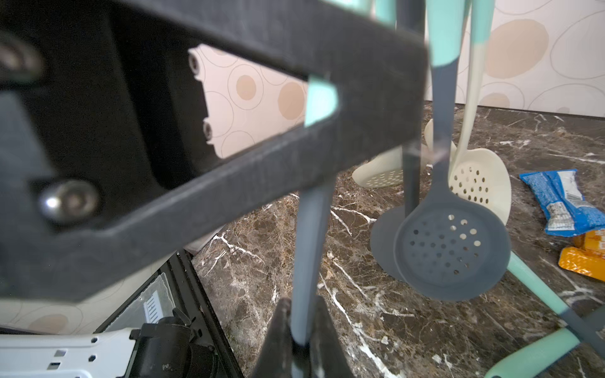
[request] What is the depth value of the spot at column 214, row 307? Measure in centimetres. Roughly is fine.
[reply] 44 cm
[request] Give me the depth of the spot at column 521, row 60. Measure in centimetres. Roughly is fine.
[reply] 43 cm
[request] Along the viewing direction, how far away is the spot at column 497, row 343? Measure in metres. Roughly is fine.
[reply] 0.26 m
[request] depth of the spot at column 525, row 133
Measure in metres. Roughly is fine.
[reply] 0.41 m
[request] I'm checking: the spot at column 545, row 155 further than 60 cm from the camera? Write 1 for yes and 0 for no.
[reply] 0
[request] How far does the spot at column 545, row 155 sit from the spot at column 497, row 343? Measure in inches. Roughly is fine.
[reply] 13 in
